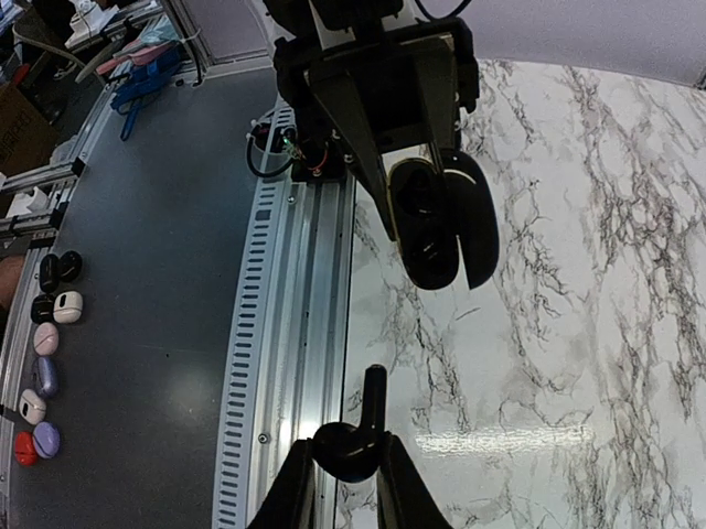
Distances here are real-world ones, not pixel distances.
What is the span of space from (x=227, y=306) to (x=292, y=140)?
0.234m

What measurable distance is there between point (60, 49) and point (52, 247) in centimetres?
104.5

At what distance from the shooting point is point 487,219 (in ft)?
0.409

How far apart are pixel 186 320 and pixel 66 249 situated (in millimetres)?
285

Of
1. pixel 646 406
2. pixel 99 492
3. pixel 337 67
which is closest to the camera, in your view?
pixel 337 67

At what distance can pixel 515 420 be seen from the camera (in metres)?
0.316

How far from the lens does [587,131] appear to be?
1.437 ft

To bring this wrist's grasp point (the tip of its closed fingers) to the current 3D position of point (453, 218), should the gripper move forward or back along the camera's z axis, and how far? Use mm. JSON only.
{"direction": "forward", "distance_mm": 40}

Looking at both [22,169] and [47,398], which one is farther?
[22,169]

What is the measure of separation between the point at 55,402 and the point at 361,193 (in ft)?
1.640

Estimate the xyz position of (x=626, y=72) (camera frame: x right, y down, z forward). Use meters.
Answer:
(0.535, -0.359, 0.520)

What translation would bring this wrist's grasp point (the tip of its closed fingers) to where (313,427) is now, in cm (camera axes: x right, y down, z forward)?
(-3.0, 10.8, 25.0)

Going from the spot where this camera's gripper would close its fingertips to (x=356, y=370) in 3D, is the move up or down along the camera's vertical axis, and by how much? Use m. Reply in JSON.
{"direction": "down", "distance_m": 0.054}

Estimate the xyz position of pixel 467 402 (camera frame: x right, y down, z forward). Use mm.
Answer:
(117, 134, 331)

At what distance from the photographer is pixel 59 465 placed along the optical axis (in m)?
0.356

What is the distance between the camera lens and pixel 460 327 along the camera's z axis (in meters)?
0.362

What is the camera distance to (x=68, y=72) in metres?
2.423

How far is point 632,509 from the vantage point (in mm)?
249

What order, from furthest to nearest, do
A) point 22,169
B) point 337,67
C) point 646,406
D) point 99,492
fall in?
point 22,169, point 99,492, point 646,406, point 337,67

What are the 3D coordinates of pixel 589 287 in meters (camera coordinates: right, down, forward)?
(0.268, 0.027, 0.354)

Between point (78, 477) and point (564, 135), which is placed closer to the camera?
point (78, 477)

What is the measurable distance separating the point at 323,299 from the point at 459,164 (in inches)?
11.33

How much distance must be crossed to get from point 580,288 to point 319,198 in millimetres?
318

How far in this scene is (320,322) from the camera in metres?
0.388

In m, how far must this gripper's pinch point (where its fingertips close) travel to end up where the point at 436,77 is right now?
0.152

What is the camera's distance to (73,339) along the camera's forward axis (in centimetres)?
42.7

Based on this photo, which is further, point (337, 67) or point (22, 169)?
point (22, 169)
